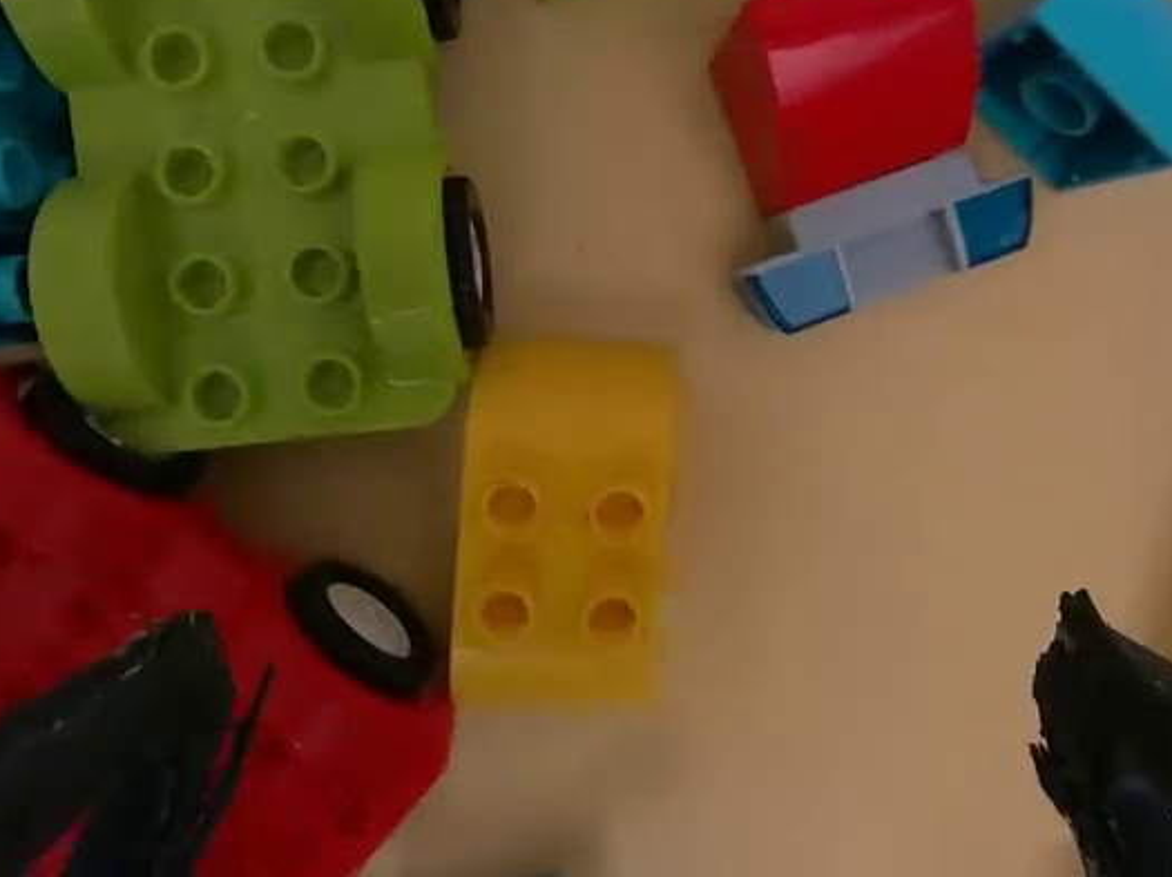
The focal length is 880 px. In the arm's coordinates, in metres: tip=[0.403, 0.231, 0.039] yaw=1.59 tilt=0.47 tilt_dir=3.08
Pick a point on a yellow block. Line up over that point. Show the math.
Yellow block: pixel (563, 527)
Going straight down, the gripper lands at: (619, 575)
Gap right in the image ≈ -0.009 m
Gap up in the image ≈ 0.008 m
Image right, in the arm's axes = (cos(yaw), sin(yaw)) = (cos(1.59), sin(1.59)) = (-0.019, 1.000)
Image up, in the arm's axes = (-sin(yaw), cos(yaw)) = (-1.000, -0.019)
Move = gap right × image right + gap up × image up = -0.009 × (-0.019, 1.000) + 0.008 × (-1.000, -0.019) = (-0.008, -0.009) m
Goal = tip + move = (0.403, 0.231) + (-0.008, -0.009) = (0.395, 0.222) m
Distance to move = √((-0.008)² + (-0.009)²) = 0.012 m
Lined up before the move (within 0.02 m)? 0.012 < 0.02, so yes
